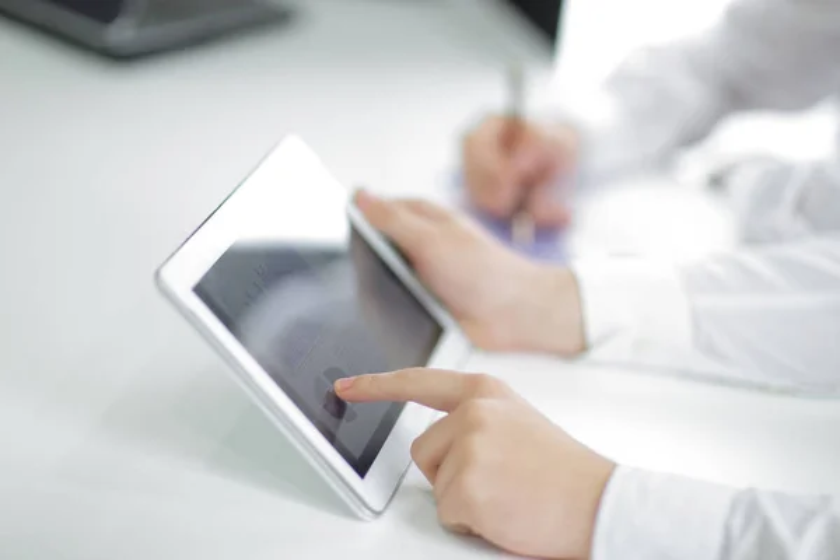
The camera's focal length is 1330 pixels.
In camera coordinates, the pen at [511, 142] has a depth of 39.9 in.
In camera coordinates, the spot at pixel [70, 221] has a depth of 36.2 in.
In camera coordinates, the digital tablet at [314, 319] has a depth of 29.1 in.
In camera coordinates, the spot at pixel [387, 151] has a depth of 40.8 in.
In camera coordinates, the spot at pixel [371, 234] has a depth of 32.4 in.
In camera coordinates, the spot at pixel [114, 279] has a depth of 34.3 in.
